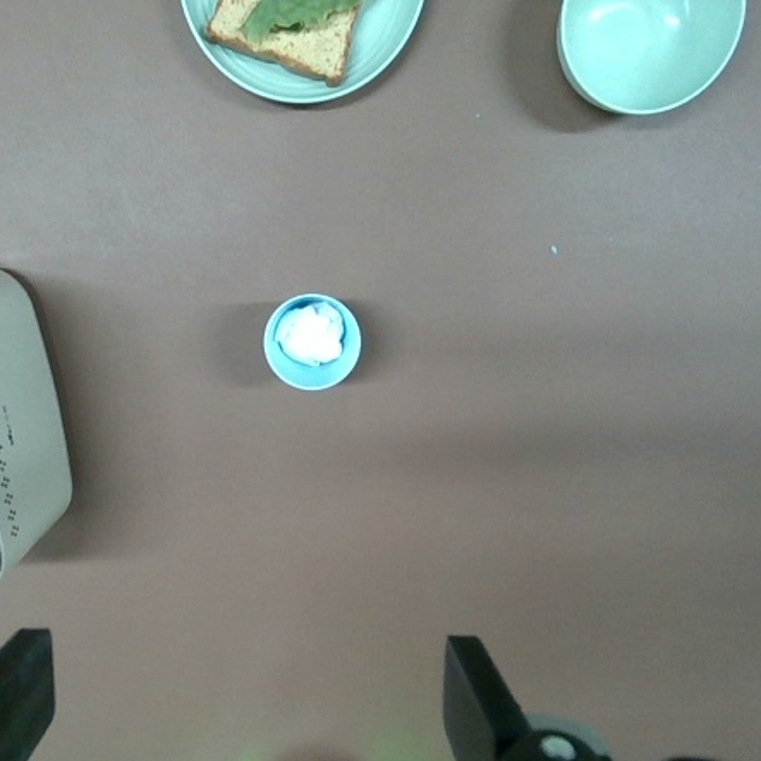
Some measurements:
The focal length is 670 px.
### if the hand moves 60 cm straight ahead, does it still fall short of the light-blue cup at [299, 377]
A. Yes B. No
B

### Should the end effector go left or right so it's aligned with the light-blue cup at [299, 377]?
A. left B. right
B

